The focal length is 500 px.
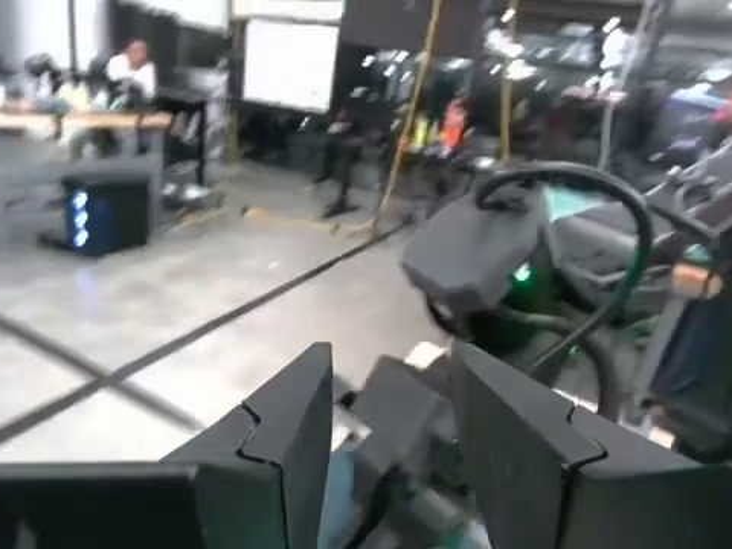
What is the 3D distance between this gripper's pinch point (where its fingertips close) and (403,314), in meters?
2.751

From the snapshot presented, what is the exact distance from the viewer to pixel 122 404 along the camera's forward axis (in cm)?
176.7

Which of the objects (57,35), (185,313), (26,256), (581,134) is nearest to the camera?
(185,313)

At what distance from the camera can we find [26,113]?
247.9cm

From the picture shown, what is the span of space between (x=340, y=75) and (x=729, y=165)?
4.777m

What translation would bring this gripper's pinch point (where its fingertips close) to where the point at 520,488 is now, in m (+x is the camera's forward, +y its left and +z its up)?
(-0.036, -0.017, -0.012)

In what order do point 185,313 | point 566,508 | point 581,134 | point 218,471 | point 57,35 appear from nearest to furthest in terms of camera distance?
1. point 218,471
2. point 566,508
3. point 185,313
4. point 57,35
5. point 581,134

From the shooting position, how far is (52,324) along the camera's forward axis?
7.136 ft

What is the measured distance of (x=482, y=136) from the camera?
4100 mm

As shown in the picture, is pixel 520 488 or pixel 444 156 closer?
pixel 520 488

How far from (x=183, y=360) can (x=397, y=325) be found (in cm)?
114.3

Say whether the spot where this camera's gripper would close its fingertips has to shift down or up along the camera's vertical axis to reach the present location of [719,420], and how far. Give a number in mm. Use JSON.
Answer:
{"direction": "down", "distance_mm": 130}

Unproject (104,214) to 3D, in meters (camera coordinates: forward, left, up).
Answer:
(2.811, 1.527, 0.352)

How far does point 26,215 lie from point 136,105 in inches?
38.87

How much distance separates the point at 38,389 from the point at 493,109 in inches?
159.26

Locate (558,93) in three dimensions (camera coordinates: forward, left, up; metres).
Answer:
(4.293, -1.648, 1.550)

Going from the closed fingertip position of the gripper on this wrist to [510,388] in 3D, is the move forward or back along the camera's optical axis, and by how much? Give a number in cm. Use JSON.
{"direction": "back", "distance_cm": 2.7}

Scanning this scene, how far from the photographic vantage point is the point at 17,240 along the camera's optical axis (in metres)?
2.930

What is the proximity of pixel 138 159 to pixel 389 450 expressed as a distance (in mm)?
3283

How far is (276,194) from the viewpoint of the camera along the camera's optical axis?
4.811 metres

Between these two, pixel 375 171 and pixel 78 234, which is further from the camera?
pixel 375 171

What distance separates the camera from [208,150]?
461.7 centimetres

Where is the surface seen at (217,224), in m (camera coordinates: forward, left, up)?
(3.759, 1.147, 0.381)

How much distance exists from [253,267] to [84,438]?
1666 millimetres

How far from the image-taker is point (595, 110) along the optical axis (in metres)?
4.227

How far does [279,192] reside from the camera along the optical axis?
4.896 metres

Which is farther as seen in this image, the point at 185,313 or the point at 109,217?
the point at 109,217
